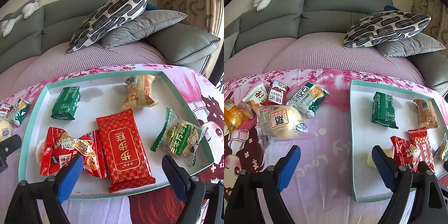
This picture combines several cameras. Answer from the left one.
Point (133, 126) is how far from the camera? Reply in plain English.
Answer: From the lens, point (133, 126) is about 0.162 meters away.
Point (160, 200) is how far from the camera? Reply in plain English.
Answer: From the lens, point (160, 200) is about 0.102 meters away.
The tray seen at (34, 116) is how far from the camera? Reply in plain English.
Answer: From the lens, the tray seen at (34, 116) is about 0.186 meters away.
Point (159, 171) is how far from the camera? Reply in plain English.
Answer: From the lens, point (159, 171) is about 0.128 meters away.
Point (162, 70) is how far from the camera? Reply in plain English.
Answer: From the lens, point (162, 70) is about 0.294 meters away.
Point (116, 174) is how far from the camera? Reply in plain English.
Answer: From the lens, point (116, 174) is about 0.123 meters away.
